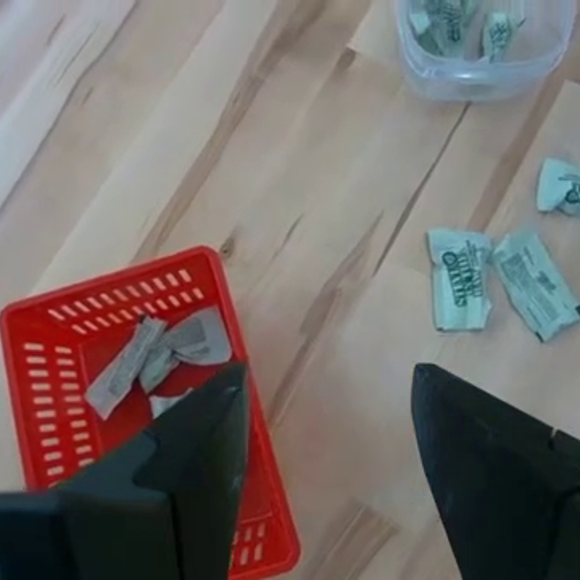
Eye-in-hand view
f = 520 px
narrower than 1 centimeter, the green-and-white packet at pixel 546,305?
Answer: No
